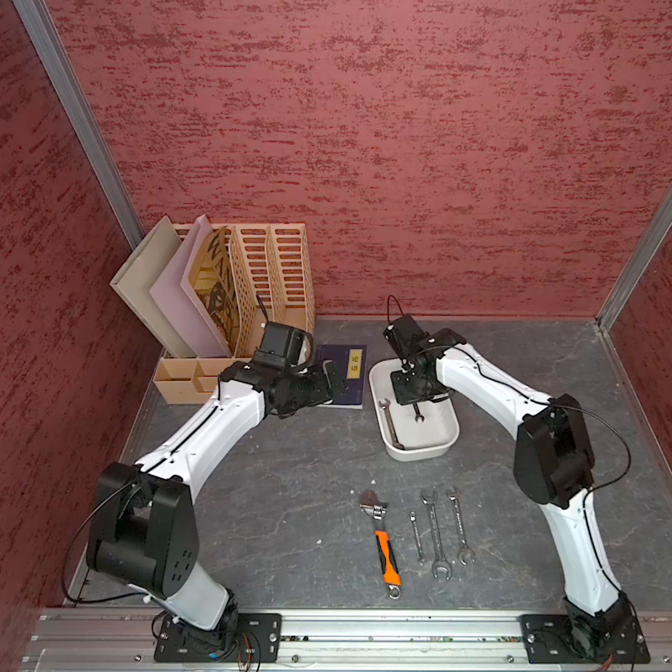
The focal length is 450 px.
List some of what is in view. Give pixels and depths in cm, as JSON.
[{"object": "orange handled adjustable wrench", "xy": [371, 504], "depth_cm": 89.4}, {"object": "small silver combination wrench", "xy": [422, 558], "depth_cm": 84.1}, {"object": "medium silver combination wrench", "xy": [466, 553], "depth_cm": 84.4}, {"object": "large silver combination wrench", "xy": [442, 570], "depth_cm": 82.4}, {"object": "yellow patterned book", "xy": [215, 282], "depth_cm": 101.8}]
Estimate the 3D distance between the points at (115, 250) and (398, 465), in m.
0.772
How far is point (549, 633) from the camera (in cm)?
75.5
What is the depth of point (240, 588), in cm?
80.5
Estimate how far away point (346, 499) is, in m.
0.910
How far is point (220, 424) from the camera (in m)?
0.541
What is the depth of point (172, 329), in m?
0.951
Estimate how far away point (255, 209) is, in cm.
101.5
